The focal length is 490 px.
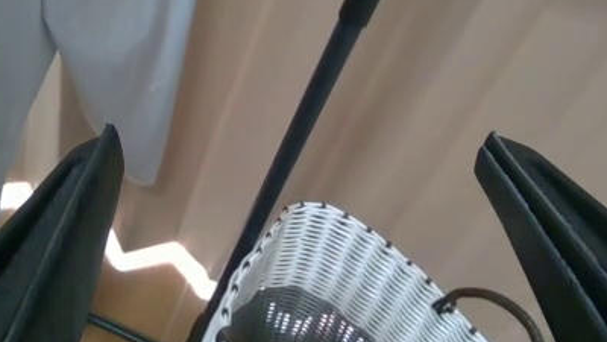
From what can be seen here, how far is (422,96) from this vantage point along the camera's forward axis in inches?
31.06

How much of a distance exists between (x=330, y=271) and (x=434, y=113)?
1.005 feet

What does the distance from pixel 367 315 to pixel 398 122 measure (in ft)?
1.033

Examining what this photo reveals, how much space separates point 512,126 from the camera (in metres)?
0.788

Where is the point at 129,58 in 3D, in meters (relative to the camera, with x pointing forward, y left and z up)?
(0.584, 0.209, 0.134)

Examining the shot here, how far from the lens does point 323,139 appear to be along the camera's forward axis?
0.848m

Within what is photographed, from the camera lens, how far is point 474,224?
0.892 meters

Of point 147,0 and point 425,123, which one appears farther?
point 425,123

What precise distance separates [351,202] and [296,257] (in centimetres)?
25.0

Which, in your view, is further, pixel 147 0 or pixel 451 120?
pixel 451 120

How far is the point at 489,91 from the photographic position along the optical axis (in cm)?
77.2

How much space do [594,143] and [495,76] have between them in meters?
0.184

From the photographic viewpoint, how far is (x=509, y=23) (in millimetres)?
707

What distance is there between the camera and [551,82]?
746mm

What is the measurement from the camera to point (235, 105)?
2.697 feet

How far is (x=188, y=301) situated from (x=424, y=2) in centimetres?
65.9

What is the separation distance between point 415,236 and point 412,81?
1.000ft

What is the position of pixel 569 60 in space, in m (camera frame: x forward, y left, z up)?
(0.725, -0.373, 0.155)

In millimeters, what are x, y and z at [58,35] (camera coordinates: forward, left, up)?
(476, 243, 134)

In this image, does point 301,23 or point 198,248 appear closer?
point 301,23

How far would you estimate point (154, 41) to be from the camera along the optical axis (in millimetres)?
606
